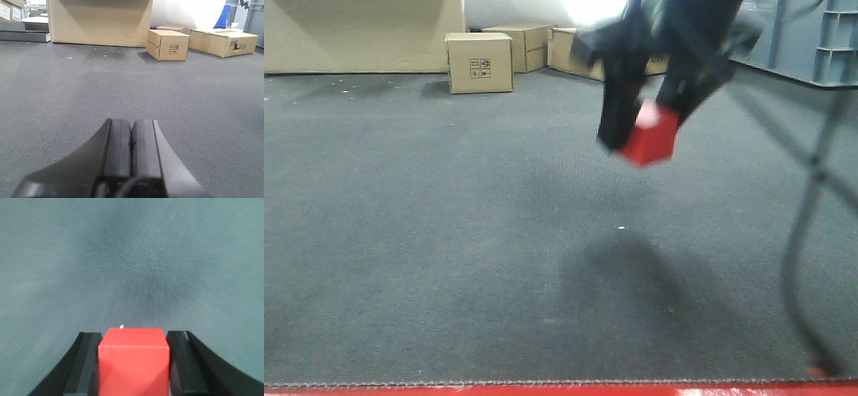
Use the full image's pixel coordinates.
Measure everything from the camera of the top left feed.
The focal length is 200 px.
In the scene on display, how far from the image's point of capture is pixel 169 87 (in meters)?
0.533

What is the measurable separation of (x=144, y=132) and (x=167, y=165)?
0.083 ft

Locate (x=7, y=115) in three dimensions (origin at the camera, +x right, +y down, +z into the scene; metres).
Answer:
(-0.215, 0.047, 0.371)

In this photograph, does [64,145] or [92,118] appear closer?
[64,145]

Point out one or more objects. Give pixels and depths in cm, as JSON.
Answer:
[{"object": "large tan box", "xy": [99, 20], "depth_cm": 90.2}, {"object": "long box", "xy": [225, 41], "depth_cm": 84.8}, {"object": "symbol-printed box", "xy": [169, 44], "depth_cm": 74.1}]

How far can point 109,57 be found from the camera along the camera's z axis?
0.769 m

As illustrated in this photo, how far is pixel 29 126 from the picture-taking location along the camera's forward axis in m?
0.343

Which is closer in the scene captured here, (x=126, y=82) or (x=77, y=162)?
(x=77, y=162)

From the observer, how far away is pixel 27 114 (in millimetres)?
377

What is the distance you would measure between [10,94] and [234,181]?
44.4 cm

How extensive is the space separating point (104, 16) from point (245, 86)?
0.623 meters

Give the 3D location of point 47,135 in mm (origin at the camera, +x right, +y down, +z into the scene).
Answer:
(-125, 72, 322)

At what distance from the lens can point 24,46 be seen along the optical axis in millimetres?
857

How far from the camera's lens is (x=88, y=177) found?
0.065 meters

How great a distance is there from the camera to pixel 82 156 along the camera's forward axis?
81 mm

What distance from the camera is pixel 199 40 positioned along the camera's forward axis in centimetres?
94.2

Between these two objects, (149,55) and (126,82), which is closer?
(126,82)

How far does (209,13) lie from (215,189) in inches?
39.16
